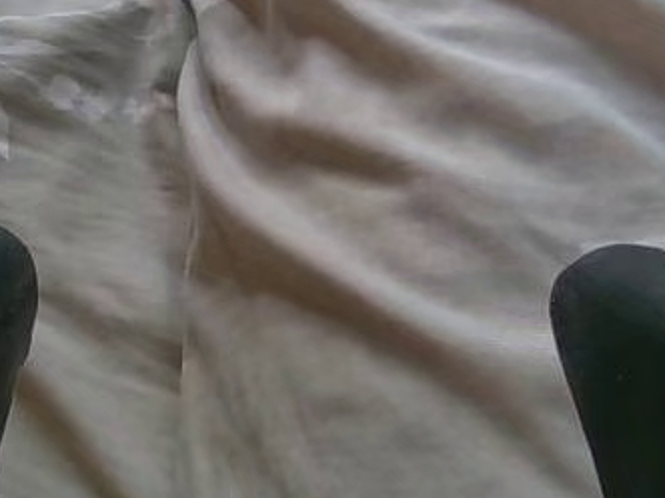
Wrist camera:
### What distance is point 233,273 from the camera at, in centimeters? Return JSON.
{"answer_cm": 24.3}

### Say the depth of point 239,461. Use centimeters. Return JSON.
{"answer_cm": 21.7}

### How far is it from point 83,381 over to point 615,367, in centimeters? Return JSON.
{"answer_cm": 21.7}

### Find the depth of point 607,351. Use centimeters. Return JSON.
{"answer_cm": 9.2}

